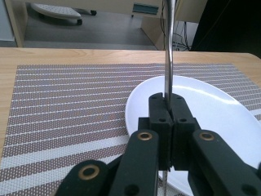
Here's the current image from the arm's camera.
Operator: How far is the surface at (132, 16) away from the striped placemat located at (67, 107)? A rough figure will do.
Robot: I get 233 cm.
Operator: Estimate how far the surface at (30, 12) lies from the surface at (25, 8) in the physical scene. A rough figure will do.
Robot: ~19 cm
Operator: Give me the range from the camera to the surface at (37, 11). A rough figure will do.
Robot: The surface at (37, 11) sits about 181 cm away.
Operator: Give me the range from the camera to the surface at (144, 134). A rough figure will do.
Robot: Looks like 7 cm.
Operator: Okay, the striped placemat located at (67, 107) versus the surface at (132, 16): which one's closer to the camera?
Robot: the striped placemat located at (67, 107)
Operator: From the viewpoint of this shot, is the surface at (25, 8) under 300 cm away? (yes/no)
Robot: yes
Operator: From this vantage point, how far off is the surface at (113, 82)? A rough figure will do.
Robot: About 28 cm from the camera.
